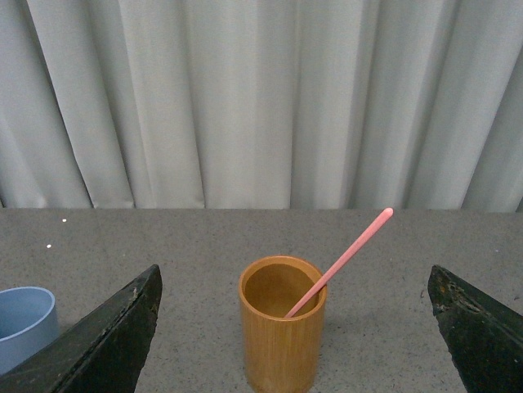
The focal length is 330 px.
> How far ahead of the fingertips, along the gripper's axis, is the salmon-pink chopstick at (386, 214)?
9.4 centimeters.
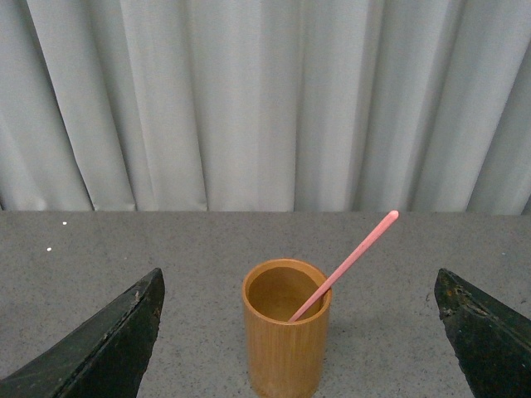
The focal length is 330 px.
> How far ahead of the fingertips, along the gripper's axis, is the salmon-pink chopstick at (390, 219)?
9.6 centimeters.
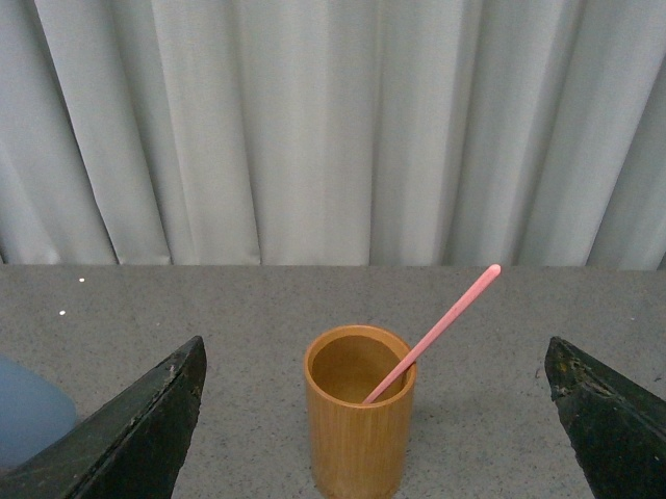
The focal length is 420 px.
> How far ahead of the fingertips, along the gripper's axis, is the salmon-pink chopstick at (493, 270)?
9.7 centimeters.
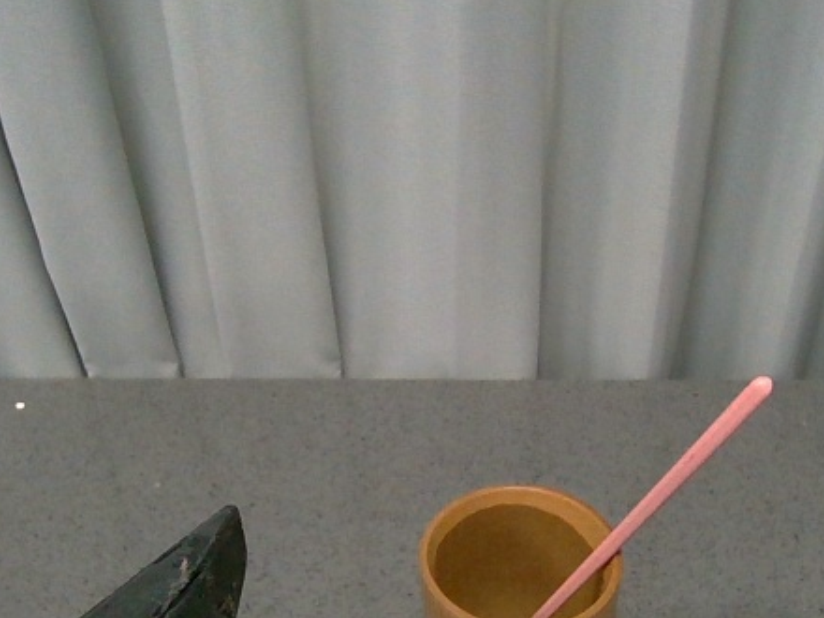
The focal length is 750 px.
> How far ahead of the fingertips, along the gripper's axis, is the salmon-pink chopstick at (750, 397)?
10.0 centimeters.
